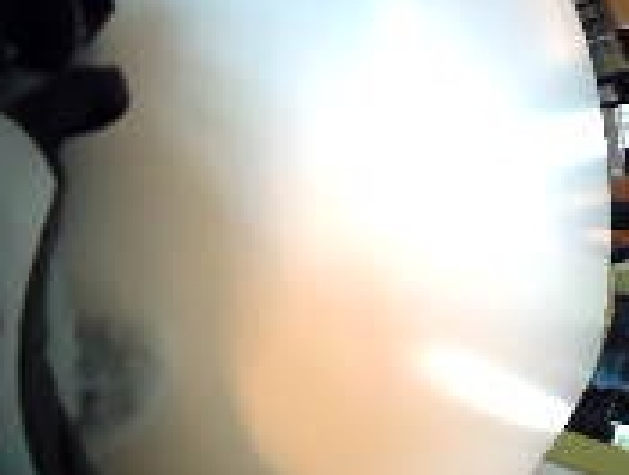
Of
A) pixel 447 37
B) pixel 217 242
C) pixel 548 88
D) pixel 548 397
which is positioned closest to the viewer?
pixel 217 242

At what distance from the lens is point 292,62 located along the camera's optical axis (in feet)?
0.242

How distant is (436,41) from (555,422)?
0.405m

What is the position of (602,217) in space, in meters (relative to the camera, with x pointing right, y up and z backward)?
(0.294, 0.021, -0.179)

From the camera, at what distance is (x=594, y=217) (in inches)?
6.63

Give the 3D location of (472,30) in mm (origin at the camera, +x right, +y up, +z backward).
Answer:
(75, 109, -101)

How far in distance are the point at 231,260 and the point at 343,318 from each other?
4.0 cm

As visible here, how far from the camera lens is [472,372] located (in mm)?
117

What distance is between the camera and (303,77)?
0.076 meters

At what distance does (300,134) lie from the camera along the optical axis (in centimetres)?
7.7

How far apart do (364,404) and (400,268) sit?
55mm

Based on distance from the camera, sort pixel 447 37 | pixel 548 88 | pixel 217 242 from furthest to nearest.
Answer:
pixel 548 88 → pixel 447 37 → pixel 217 242

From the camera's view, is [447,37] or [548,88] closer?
[447,37]

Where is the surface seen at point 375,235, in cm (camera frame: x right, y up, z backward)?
(2.0, 0.1, -8.9)

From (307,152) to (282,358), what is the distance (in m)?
0.062

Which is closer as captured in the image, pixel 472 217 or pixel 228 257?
pixel 228 257

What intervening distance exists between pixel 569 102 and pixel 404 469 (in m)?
0.287

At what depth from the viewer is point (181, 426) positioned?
6.9cm

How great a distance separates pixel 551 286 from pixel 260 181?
0.658 ft

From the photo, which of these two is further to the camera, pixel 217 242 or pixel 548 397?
pixel 548 397

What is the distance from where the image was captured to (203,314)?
0.071m

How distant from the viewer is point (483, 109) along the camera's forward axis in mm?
106

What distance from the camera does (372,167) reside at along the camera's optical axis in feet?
0.285
